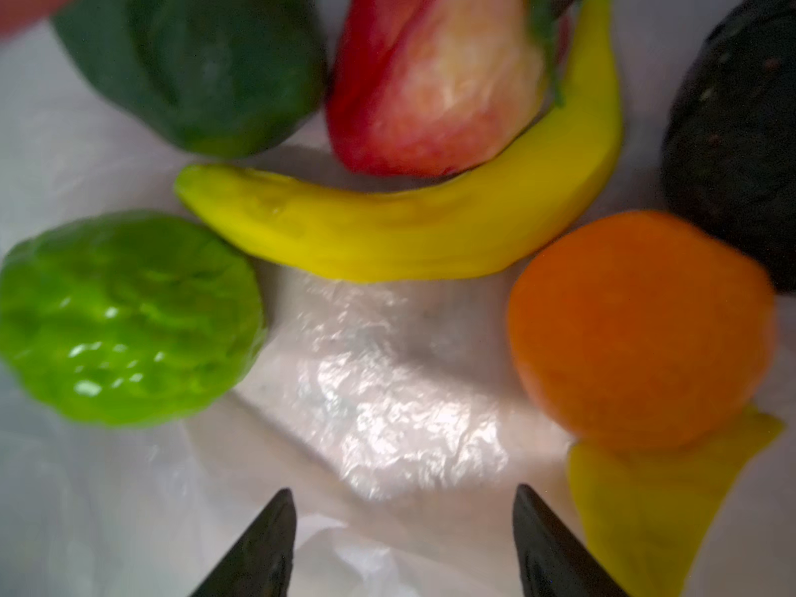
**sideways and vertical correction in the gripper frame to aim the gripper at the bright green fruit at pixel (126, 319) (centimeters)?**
Left by 7.6 centimetres, up by 4.3 centimetres.

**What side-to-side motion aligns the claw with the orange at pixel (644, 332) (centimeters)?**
Right by 6.1 centimetres.

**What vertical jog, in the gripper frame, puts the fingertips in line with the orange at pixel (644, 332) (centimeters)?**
Up by 4.6 centimetres.

